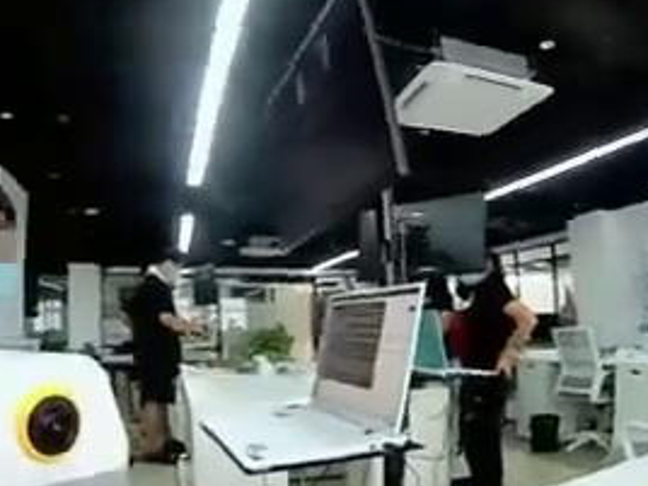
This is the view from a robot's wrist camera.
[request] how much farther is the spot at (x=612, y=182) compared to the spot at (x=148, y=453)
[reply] 5.4 ft
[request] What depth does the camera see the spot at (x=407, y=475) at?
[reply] 6.7 ft
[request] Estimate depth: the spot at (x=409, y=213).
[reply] 7.4 ft
